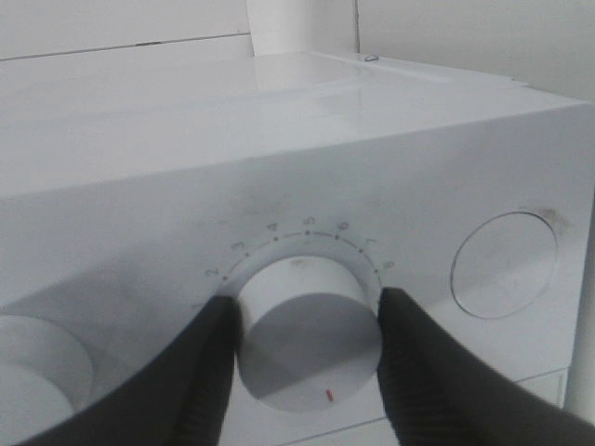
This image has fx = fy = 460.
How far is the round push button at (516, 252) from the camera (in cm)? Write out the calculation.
Physical size: about 3.5 cm
Edges: (461, 308), (546, 223)
Apparent size = sqrt((546 - 461)^2 + (308 - 223)^2) = 120 px
Distance from the camera = focal length * physical size / apparent size = 460 * 3.5 / 120 = 13.4 cm
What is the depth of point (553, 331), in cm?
15.1
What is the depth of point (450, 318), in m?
0.140
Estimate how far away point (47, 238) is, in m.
0.108
